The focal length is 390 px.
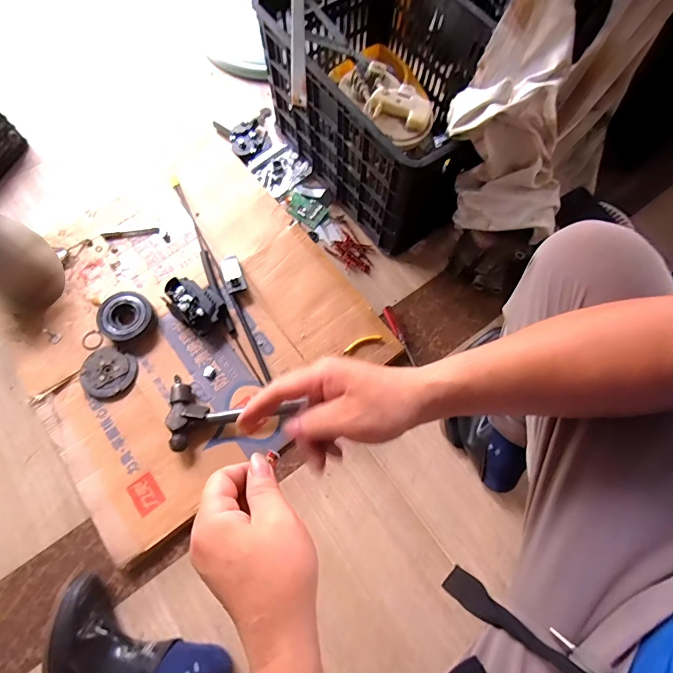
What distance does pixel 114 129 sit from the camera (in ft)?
3.38

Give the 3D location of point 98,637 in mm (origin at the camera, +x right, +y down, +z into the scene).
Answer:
(-367, 465, 603)

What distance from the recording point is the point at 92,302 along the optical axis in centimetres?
83.1

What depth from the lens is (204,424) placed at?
711mm

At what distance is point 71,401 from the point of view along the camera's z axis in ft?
2.48

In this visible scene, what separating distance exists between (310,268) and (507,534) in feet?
2.05

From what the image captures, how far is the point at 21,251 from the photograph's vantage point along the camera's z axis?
0.77m

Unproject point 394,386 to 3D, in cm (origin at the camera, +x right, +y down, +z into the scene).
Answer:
(4.4, 3.8, 29.2)

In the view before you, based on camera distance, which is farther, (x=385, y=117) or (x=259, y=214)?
(x=259, y=214)

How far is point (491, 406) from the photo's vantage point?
12.05 inches

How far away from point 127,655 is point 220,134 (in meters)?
1.06

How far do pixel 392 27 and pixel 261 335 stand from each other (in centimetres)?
76.7

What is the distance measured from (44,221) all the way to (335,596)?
101.5 cm

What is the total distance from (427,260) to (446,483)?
46.4 centimetres

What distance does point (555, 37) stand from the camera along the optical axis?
0.66m

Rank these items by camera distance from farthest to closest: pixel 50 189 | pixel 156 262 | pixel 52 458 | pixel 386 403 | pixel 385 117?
pixel 50 189 → pixel 156 262 → pixel 52 458 → pixel 385 117 → pixel 386 403

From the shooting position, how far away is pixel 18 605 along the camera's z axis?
66.4cm

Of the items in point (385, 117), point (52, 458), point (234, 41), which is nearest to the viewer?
point (385, 117)

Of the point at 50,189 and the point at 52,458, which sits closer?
the point at 52,458

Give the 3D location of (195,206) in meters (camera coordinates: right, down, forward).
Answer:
(-0.325, -0.300, 0.900)

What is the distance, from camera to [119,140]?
1032mm

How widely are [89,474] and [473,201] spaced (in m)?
0.84

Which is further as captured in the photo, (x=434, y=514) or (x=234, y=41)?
(x=234, y=41)
